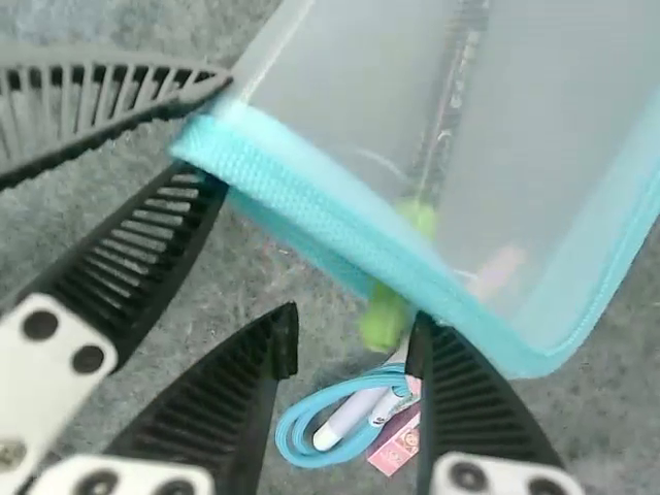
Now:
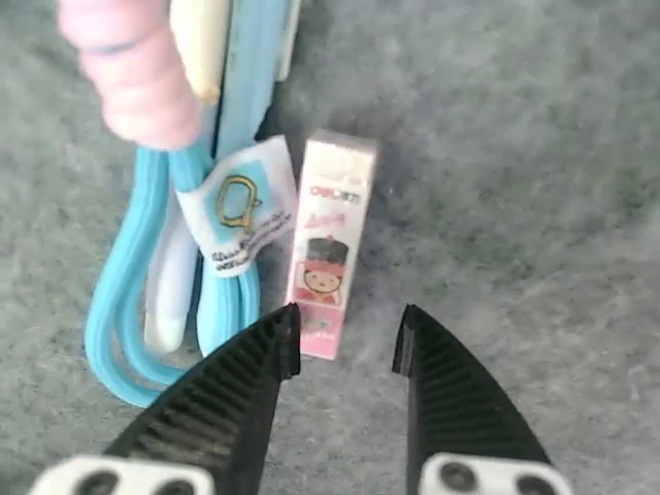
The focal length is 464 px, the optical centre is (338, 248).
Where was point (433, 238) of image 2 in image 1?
hidden
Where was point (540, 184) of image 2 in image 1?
[549, 429]
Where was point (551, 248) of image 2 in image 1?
hidden
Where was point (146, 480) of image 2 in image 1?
on the gripper
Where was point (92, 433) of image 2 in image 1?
hidden
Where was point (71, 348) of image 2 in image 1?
hidden
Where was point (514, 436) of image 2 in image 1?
on the gripper
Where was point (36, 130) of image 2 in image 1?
[330, 321]
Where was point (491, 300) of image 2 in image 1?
hidden
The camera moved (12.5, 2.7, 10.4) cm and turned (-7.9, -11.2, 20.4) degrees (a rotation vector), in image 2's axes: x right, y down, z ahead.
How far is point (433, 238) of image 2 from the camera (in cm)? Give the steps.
In image 1: hidden, so can't triangulate
Estimated depth ≈ 13.0 cm
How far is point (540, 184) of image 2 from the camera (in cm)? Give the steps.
In image 1: (549, 429)
Lens distortion: small
With the camera's turn undone = (549, 429) rotated by (7.9, 11.2, -20.4) degrees = (705, 270)
Parallax in x = 705 - 540 = 165 px
Pixels from centre = 705 - 338 = 367 px
Depth = (focal length × move right - pixels from centre × move ahead) / parallax = (464 × 12.5 - 367 × 10.4) / 165 = (5800 - 3816.8) / 165 = 1983.2 / 165 = 12.0 cm
